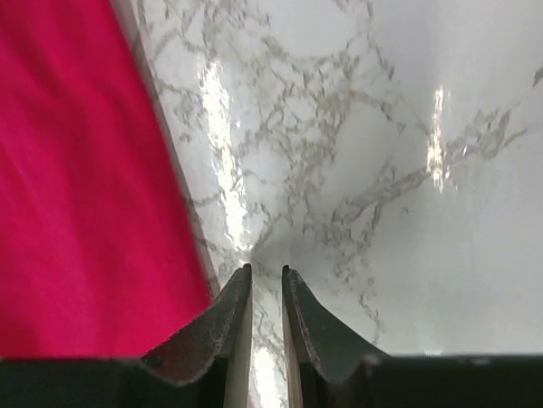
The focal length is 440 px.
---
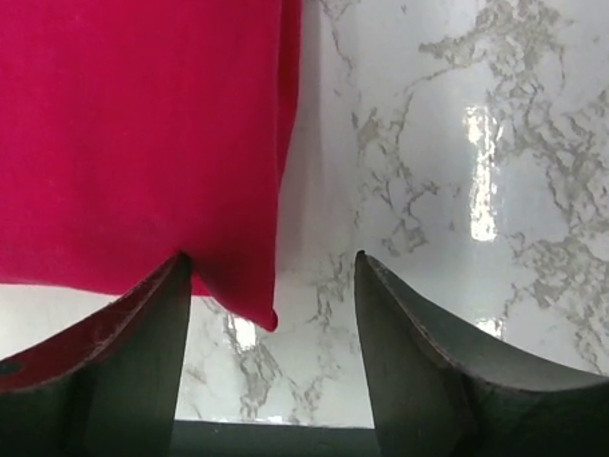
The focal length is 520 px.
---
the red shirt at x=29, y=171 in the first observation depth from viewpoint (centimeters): 15.4
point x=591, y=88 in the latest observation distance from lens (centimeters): 13.4
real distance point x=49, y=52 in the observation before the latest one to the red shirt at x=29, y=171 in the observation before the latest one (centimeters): 4.2
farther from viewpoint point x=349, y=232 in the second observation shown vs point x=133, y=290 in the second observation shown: point x=349, y=232 in the second observation shown
